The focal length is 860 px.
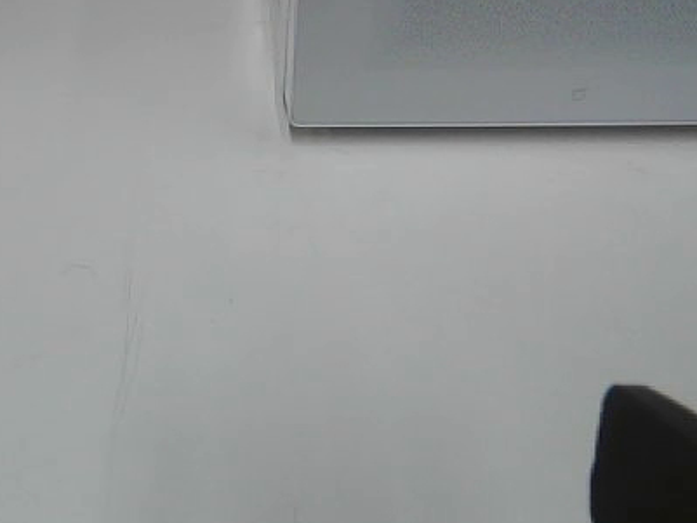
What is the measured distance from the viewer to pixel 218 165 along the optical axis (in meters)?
0.54

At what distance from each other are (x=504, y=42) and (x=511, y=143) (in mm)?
82

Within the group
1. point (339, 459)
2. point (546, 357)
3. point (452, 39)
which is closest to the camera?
point (339, 459)

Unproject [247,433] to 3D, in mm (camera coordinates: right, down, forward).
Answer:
(-49, 84, 419)

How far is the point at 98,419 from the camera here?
1.363 feet

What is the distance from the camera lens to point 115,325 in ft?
1.49

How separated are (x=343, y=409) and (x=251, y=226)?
5.25 inches

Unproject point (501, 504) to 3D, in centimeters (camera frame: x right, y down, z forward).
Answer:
(7.0, 11.2, 40.9)

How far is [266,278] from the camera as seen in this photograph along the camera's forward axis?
0.48 meters

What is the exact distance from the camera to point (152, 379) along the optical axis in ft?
1.42

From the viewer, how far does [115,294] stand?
18.35 inches

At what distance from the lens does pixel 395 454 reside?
420 millimetres

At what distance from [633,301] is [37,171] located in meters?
0.36

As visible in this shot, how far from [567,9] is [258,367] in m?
0.27

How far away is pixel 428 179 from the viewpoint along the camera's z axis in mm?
546

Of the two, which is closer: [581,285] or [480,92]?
[581,285]

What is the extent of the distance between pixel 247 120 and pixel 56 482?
0.28 meters

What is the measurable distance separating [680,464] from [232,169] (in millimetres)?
455

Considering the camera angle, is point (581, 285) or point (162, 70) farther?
point (162, 70)

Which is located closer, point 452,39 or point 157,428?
point 157,428

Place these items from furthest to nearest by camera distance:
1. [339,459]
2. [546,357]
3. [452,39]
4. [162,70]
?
[162,70] > [452,39] > [546,357] > [339,459]

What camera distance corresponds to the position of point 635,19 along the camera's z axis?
0.51 m

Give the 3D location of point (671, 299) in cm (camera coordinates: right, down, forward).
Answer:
(17.7, 2.1, 49.8)
